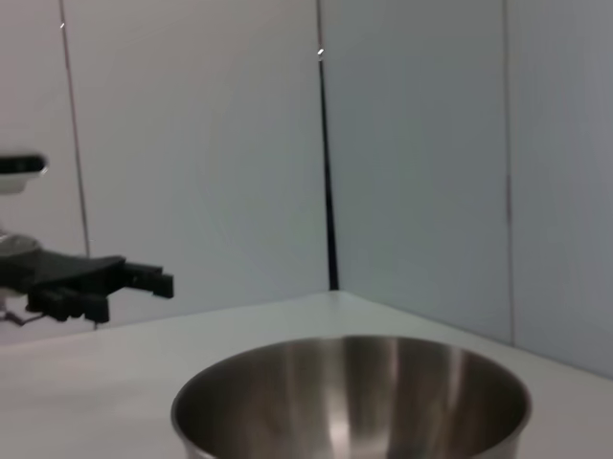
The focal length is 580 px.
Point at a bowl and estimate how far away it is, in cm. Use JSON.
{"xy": [355, 391], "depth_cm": 46.4}
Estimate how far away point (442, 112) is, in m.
0.76
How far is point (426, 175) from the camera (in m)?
0.81
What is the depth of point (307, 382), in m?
0.47
